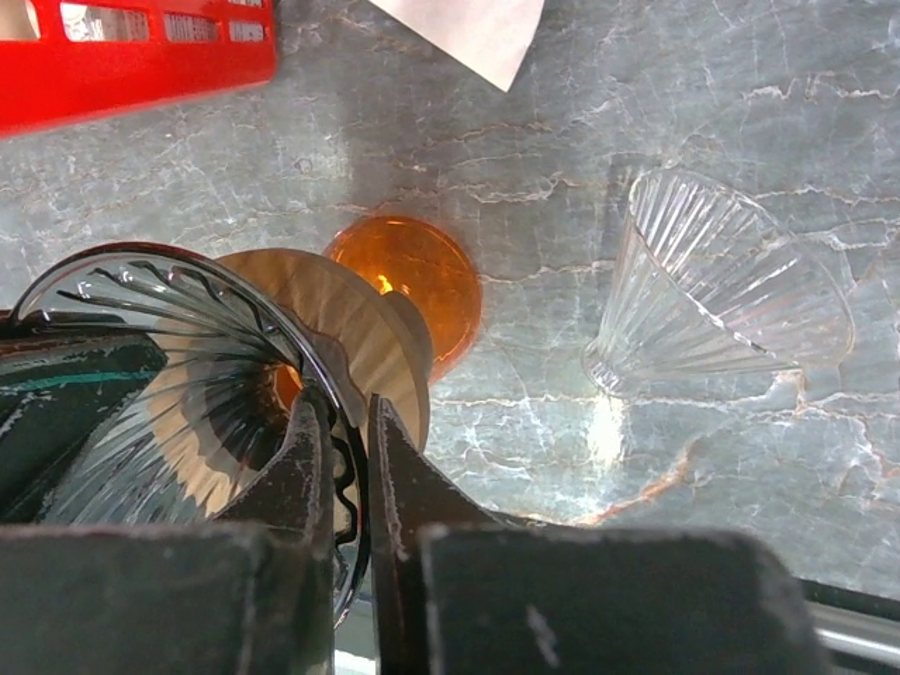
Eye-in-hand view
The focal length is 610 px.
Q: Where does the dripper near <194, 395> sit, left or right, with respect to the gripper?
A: left
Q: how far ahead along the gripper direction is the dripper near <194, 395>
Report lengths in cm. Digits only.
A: 2.6
